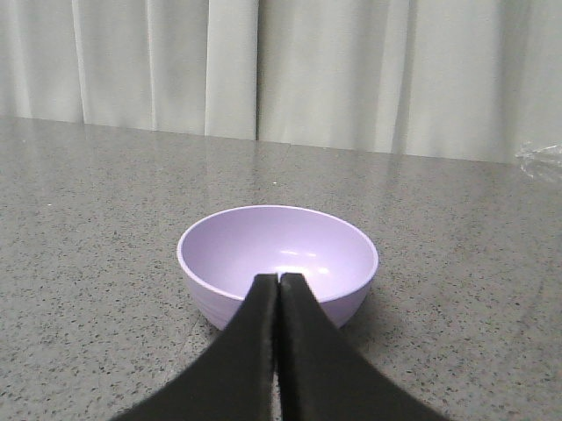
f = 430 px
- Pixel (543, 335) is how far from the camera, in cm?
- Approx. 31.3 centimeters
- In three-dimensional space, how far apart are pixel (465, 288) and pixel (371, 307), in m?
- Approx. 0.092 meters
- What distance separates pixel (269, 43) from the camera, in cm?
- Approx. 72.7 centimeters
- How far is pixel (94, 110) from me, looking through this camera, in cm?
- Approx. 80.3 centimeters
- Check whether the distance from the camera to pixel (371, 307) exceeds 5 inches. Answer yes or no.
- Yes
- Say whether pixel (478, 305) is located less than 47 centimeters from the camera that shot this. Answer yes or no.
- Yes
